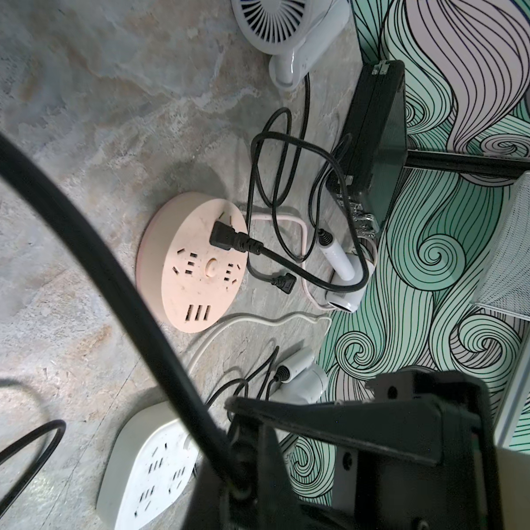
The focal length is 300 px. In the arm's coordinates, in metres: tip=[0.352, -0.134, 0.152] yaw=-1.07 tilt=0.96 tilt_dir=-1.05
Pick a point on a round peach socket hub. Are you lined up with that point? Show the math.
Round peach socket hub: pixel (190, 274)
Spot straight below the gripper: (36, 298)
Error right in the picture ~ 0.092 m
Error up in the picture ~ -0.016 m (measured in the arm's xy plane; from this camera angle, the point appears above the landing spot)
Picture right, in the arm's axes = (cos(yaw), sin(yaw)) = (cos(-1.07), sin(-1.07)) = (0.480, -0.877)
Picture up, in the arm's axes = (-sin(yaw), cos(yaw)) = (0.877, 0.480)
Move = error right * picture right + error up * picture up = 0.092 * (0.480, -0.877) + (-0.016) * (0.877, 0.480) = (0.030, -0.088) m
Goal = tip + move = (0.352, -0.134) + (0.030, -0.088) = (0.382, -0.222) m
Length of the move = sqrt(0.030**2 + (-0.088)**2) = 0.093 m
Lined up (within 0.02 m)? 0.093 >= 0.02, so no
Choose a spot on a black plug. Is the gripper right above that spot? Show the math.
Black plug: pixel (284, 282)
Spot straight below the gripper: (36, 298)
Error right in the picture ~ 0.292 m
Error up in the picture ~ -0.116 m (measured in the arm's xy plane; from this camera angle, the point appears above the landing spot)
Picture right, in the arm's axes = (cos(yaw), sin(yaw)) = (cos(-1.07), sin(-1.07)) = (0.480, -0.877)
Picture up, in the arm's axes = (-sin(yaw), cos(yaw)) = (0.877, 0.480)
Move = error right * picture right + error up * picture up = 0.292 * (0.480, -0.877) + (-0.116) * (0.877, 0.480) = (0.038, -0.312) m
Goal = tip + move = (0.352, -0.134) + (0.038, -0.312) = (0.390, -0.446) m
Length of the move = sqrt(0.038**2 + (-0.312)**2) = 0.314 m
Lined up (within 0.02 m)? 0.314 >= 0.02, so no
